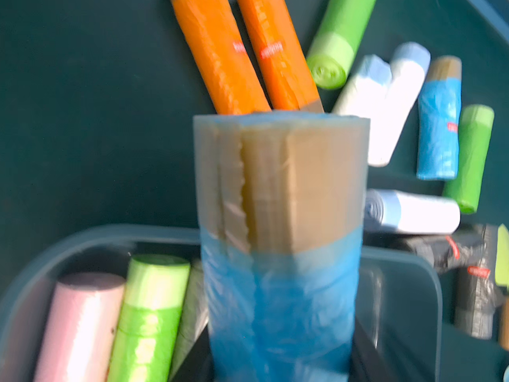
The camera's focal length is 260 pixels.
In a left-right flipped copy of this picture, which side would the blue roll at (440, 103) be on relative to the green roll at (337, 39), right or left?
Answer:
Left.
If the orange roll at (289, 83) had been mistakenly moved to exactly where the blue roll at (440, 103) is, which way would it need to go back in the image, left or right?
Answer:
Left.
